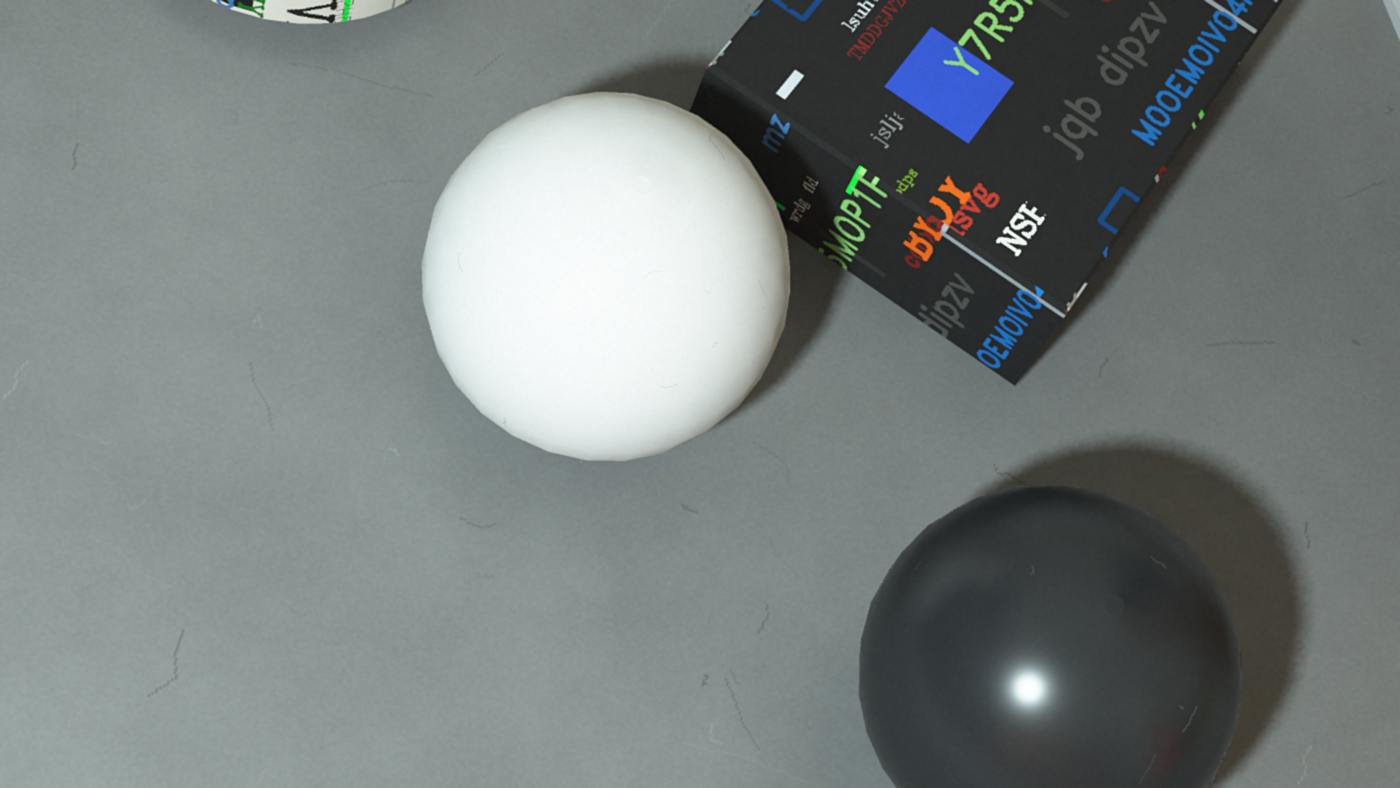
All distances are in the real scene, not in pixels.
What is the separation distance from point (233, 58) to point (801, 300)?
104 millimetres

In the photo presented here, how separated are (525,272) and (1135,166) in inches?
4.53

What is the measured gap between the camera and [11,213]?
0.432 meters

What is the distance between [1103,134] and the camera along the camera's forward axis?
0.450 metres

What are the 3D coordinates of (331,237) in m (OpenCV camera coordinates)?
(-0.060, -0.026, 0.442)

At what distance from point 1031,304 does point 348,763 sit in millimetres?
131

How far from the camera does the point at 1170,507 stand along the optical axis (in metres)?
0.454

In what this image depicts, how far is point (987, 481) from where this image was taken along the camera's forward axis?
44.8 centimetres

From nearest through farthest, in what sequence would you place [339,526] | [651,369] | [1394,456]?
[651,369]
[339,526]
[1394,456]

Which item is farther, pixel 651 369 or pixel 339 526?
pixel 339 526

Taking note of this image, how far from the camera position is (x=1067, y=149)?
1.467ft

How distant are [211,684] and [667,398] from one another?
8.1 cm

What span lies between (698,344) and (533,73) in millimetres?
89

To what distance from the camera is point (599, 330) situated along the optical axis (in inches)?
15.36

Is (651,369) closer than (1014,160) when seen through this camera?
Yes

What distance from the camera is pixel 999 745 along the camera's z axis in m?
0.378

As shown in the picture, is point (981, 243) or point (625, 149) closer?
point (625, 149)

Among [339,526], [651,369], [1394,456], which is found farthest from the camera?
[1394,456]

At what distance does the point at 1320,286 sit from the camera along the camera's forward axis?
480 mm

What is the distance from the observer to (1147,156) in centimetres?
45.0

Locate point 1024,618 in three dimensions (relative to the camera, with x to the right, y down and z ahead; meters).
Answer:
(0.045, 0.031, 0.378)

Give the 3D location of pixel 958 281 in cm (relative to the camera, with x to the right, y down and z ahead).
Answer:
(4.2, -1.8, 44.4)

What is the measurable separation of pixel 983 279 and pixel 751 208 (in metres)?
0.054
